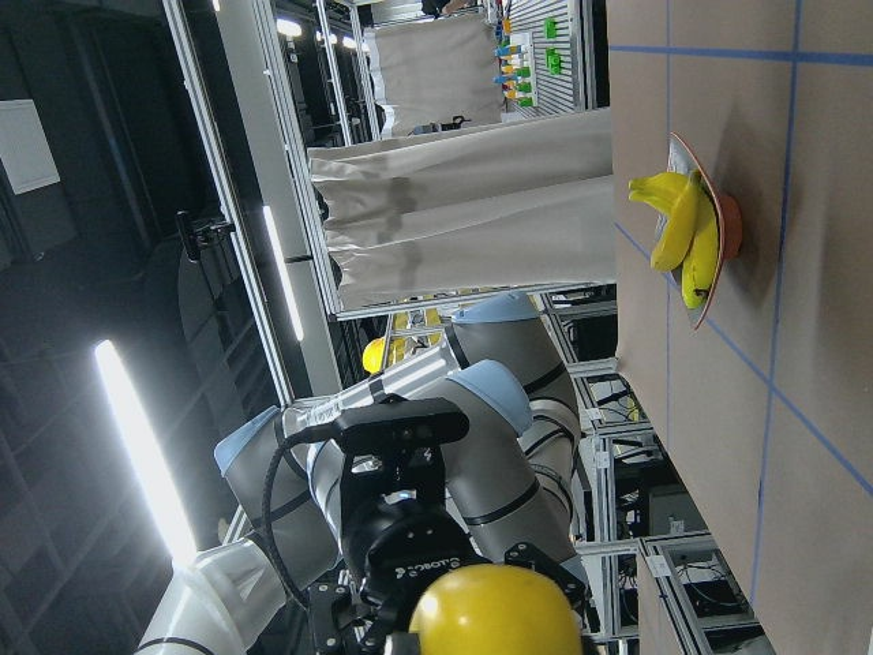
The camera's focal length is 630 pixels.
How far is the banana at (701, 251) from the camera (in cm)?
85.5
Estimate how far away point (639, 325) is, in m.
1.47
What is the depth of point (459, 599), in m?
0.15
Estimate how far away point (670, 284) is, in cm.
118.7
